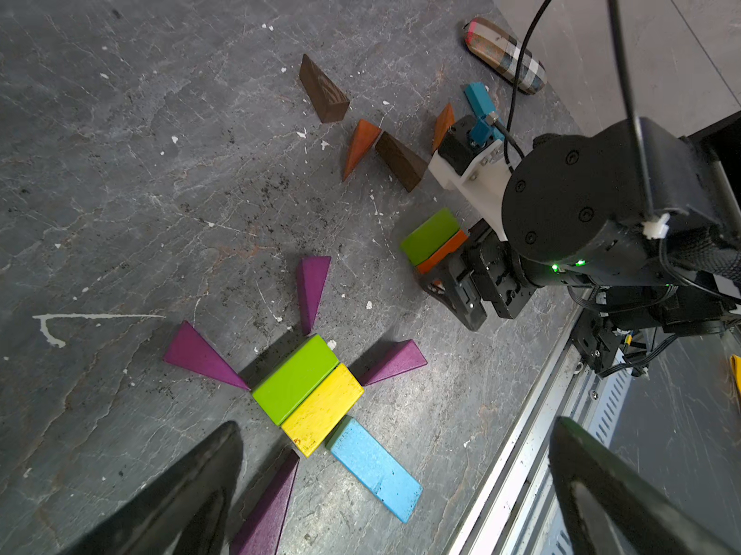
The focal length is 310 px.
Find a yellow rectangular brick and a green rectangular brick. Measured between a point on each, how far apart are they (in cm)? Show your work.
Yellow rectangular brick: at (309, 424), depth ≈ 22.5 cm
Green rectangular brick: at (309, 365), depth ≈ 23.6 cm
Gap across the image ≈ 3.7 cm
Depth gap = 23.6 - 22.5 = 1.1 cm
Distance = sqrt(gap across the image^2 + depth gap^2) = sqrt(3.7^2 + 1.1^2) = 3.9 cm
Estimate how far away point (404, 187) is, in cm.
36.4
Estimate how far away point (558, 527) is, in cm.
32.7
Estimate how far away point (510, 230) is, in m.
0.163
